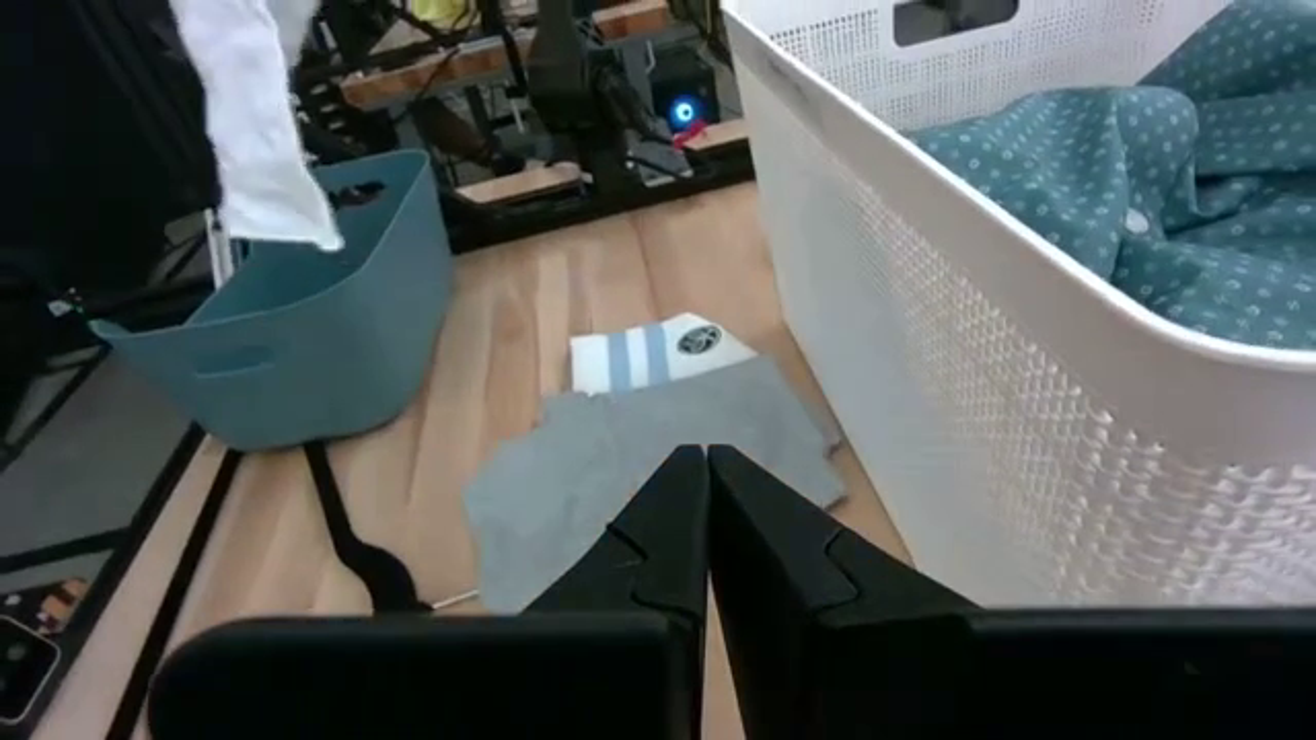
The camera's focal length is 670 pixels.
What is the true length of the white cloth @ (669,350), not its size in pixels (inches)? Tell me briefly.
Somewhere around 4.7 inches.

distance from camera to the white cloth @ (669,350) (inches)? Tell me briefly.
19.2 inches.

